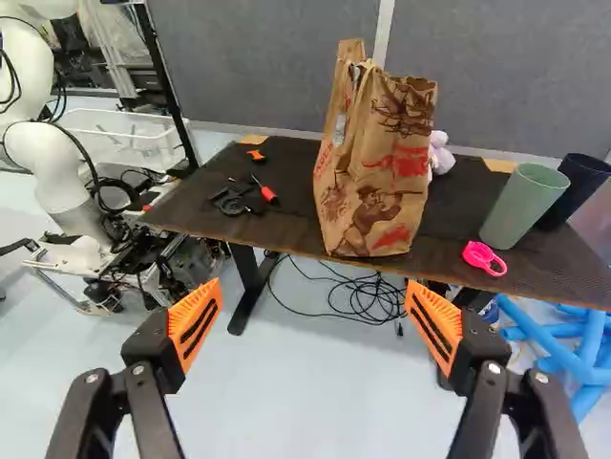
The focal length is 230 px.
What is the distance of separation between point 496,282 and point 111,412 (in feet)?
1.859

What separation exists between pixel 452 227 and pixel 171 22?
1255mm

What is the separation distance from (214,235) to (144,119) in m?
0.676

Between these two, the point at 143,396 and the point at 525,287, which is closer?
the point at 143,396

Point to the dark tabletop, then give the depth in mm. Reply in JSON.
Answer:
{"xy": [297, 167], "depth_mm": 768}

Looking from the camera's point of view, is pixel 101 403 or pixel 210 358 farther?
pixel 210 358

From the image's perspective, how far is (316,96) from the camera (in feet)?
2.955

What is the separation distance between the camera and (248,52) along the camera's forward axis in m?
0.864

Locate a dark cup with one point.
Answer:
(578,186)

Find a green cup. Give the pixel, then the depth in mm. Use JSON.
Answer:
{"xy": [524, 205], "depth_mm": 422}

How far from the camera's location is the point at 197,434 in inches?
29.85

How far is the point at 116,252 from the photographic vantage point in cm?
74.2

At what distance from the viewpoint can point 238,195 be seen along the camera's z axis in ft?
2.069

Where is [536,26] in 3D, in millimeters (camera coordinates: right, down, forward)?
(634, -612, 611)

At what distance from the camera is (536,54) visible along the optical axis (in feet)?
2.146

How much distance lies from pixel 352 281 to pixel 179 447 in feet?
3.865

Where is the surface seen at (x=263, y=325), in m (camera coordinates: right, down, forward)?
(-0.238, 0.394, 1.041)

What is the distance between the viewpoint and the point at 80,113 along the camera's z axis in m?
0.834

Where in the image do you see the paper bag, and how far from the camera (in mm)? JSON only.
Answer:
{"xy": [377, 183], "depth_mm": 357}

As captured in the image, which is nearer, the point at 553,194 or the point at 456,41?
the point at 553,194

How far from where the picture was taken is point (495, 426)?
8.3 centimetres
